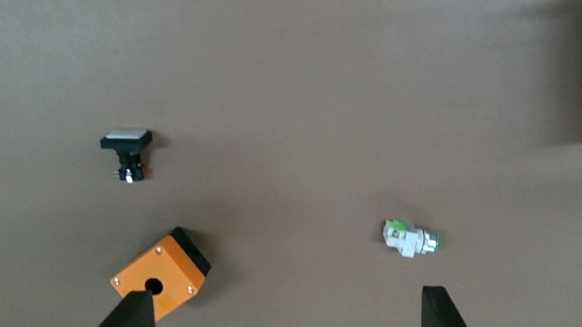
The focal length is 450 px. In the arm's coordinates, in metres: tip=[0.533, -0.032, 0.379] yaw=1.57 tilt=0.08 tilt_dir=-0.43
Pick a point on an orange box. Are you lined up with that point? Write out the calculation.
Orange box: pixel (173, 268)
Where the gripper would land: (321, 127)
Error right in the picture ≈ -0.169 m
Error up in the picture ≈ -0.147 m
Picture right, in the arm's axes = (cos(yaw), sin(yaw)) = (cos(1.57), sin(1.57)) = (0.001, 1.000)
Picture up, in the arm's axes = (-sin(yaw), cos(yaw)) = (-1.000, 0.001)
Move = error right × picture right + error up × picture up = -0.169 × (0.001, 1.000) + (-0.147) × (-1.000, 0.001) = (0.147, -0.169) m
Target = tip + move = (0.533, -0.032) + (0.147, -0.169) = (0.680, -0.201) m
Distance to move = √(0.147² + (-0.169)²) = 0.224 m
Lined up (within 0.02 m)? 0.224 ≥ 0.02, so no
